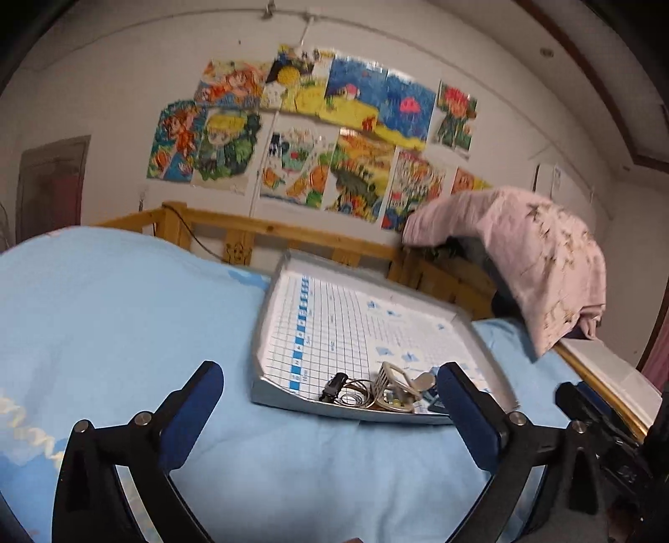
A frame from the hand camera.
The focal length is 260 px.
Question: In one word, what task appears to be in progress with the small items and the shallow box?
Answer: Sorting

Question: Give the depth of the pink blanket at (543, 259) relative to the camera. Answer in centimeters.
Answer: 41.9 cm.

Question: Need depth of the spot at (523, 380) from the camera. Answer in centimeters.
Answer: 32.3 cm.

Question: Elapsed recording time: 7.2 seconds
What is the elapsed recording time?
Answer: The elapsed recording time is 7.2 seconds.

Question: Depth to the wooden rail at (292, 238), please. Answer in centimeters.
Answer: 101.9 cm.

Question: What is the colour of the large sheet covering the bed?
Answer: The sheet covering the bed is light blue.

Question: Now find how far the wooden rail at (292, 238) is from the spot at (275, 79). Answer in centimeters.
Answer: 71.9 cm.

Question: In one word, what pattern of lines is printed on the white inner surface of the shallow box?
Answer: Grid

